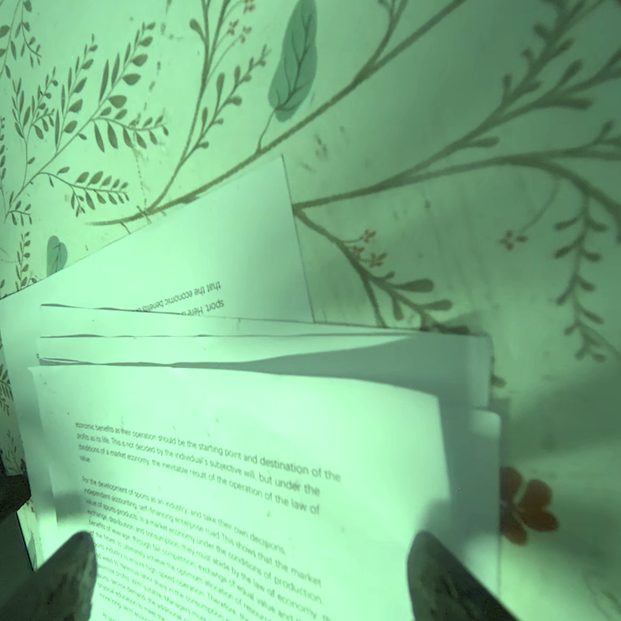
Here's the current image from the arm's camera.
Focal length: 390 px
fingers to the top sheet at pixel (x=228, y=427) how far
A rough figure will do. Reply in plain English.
Around 5 centimetres to the top sheet at pixel (x=228, y=427).
